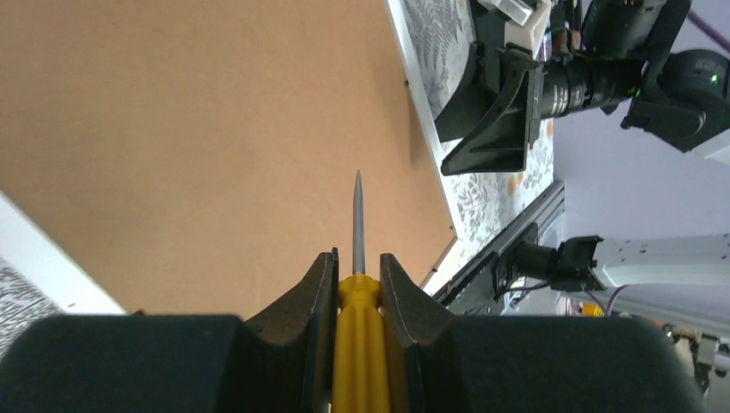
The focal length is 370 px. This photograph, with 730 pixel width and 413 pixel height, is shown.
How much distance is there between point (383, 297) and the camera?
97 mm

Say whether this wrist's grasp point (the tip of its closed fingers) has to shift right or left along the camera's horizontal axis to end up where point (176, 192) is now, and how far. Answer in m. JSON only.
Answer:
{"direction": "left", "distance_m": 0.112}

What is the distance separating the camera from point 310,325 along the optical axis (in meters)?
0.075

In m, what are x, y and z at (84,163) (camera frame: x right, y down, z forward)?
(-0.145, -0.024, 0.188)

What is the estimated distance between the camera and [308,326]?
7.4 cm

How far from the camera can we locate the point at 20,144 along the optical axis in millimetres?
170

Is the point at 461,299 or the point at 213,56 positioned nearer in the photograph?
the point at 213,56

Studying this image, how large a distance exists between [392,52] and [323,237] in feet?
0.615

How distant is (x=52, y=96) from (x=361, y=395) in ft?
0.661

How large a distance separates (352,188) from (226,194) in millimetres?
117

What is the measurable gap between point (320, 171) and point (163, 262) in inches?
5.21

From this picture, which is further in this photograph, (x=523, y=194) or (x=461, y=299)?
(x=523, y=194)

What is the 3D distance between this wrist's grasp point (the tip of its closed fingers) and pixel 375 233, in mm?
210

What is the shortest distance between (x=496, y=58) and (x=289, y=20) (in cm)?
21.5

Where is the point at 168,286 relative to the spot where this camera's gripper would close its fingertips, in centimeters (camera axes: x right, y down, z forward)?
(-11.9, 2.7, 7.4)

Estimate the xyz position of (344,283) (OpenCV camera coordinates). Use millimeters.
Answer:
(-7, 23, 115)

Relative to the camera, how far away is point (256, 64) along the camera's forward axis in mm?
250

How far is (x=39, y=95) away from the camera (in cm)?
17.3

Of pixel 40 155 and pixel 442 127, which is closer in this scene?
pixel 40 155

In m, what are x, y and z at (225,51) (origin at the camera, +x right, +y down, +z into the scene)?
(-0.089, -0.101, 0.233)

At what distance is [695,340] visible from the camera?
1032 millimetres

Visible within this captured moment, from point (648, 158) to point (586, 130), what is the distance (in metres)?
0.132

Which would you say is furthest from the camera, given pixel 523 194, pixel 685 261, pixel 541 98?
pixel 523 194

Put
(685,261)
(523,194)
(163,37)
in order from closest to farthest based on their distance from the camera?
(163,37) → (685,261) → (523,194)

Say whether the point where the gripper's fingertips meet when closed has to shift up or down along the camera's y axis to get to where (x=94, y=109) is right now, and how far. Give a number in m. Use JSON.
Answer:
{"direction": "up", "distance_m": 0.071}

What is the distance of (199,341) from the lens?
0.033 meters

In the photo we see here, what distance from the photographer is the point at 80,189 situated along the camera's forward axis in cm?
18.8
